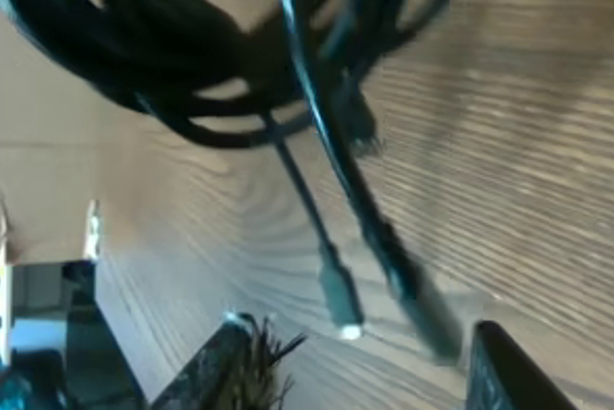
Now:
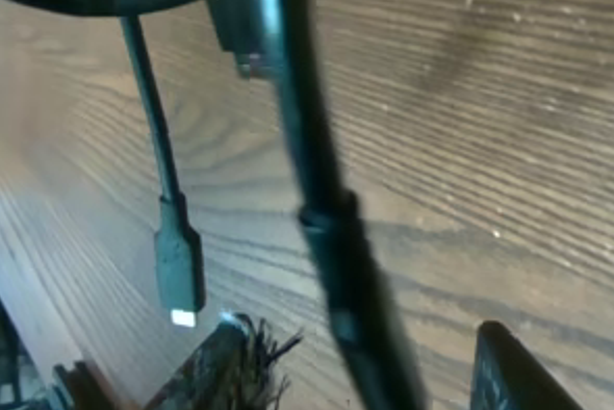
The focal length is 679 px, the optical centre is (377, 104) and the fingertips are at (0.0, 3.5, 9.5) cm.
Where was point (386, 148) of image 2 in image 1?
[410, 222]
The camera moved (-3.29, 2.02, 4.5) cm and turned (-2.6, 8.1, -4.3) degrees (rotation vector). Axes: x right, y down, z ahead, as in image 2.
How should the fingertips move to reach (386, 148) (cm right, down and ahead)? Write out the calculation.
In image 1: (410, 222)
Lens distortion: small
Corrected for the turn = (410, 222) rotated by (2.6, -8.1, 4.3) degrees = (306, 189)
Disparity in x = 306 - 386 = -80 px
Pixels from centre = 306 - 377 = -71 px
Depth = (focal length · move right - pixels from centre · move ahead) / disparity = (679 · (-3.29) - (-71) · 4.5) / (-80) = (-2233.91 - (-319.5)) / (-80) = -1914.41 / (-80) = 23.9 cm
Right of the camera = (x - centre x) · depth / focal length = (386 - 377) · 23.9 / 679 = 0.3 cm
Down from the camera = (y - centre y) · depth / focal length = (148 - 104) · 23.9 / 679 = 1.5 cm
From the fingertips = (right, down, depth) - fingertips = (0.3, 1.5, 23.9) - (0.0, 3.5, 9.5) = (0.3, -2.0, 14.4) cm
Between the fingers? no
